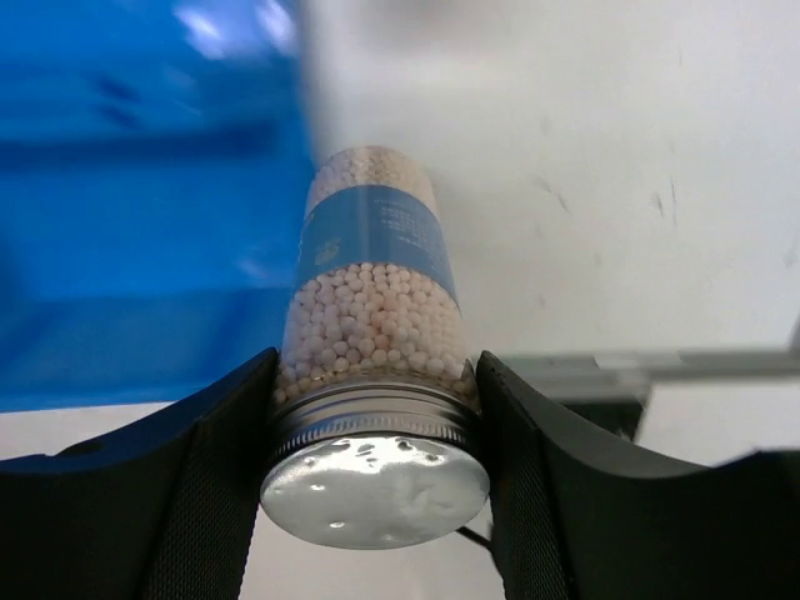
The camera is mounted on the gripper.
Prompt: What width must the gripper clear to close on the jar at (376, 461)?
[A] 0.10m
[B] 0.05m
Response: B

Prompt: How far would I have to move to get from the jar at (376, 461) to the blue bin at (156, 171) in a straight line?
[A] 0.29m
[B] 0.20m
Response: A

